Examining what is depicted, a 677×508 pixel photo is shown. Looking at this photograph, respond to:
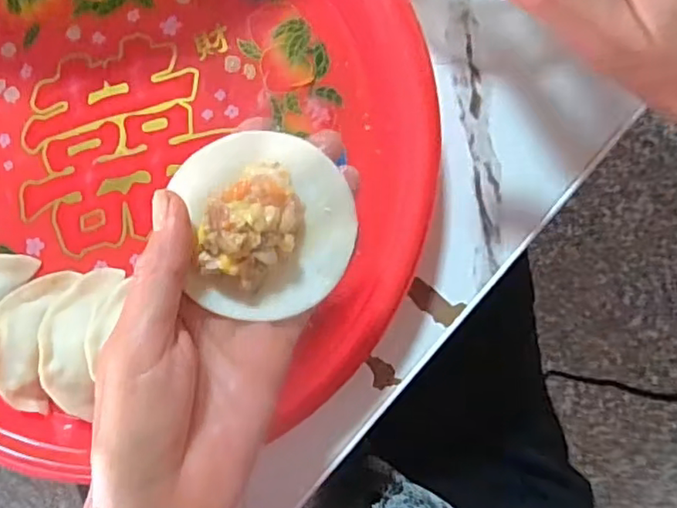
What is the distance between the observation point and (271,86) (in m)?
0.311

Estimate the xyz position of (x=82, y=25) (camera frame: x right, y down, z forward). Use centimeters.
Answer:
(-14.0, -12.5, 30.5)

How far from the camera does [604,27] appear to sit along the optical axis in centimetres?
22.7

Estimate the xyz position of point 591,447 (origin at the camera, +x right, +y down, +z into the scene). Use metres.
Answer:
(0.371, 0.296, 0.980)

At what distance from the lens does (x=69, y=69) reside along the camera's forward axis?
0.997 ft

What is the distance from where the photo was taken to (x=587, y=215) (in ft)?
3.270

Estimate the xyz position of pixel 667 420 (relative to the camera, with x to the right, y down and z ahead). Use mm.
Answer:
(472, 250, 980)

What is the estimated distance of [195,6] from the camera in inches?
12.17

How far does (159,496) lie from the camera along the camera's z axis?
0.651 feet

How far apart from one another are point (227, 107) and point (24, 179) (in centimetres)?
11.8

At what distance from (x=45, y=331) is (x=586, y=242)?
0.879 m

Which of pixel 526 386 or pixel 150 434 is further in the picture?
pixel 526 386

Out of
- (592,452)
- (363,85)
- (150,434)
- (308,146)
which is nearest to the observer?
(150,434)

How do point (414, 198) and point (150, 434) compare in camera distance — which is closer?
point (150, 434)

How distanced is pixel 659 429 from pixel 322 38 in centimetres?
89.8

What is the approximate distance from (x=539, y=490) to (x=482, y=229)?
8.81 inches

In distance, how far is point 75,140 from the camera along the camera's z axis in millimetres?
302

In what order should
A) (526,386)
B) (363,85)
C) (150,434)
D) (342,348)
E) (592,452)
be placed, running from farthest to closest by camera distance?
(592,452), (526,386), (363,85), (342,348), (150,434)

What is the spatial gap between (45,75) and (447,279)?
0.791ft

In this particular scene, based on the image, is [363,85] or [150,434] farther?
[363,85]

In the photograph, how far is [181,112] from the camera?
30.7 centimetres

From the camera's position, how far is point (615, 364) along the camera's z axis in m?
0.976

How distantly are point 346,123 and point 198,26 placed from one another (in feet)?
0.307
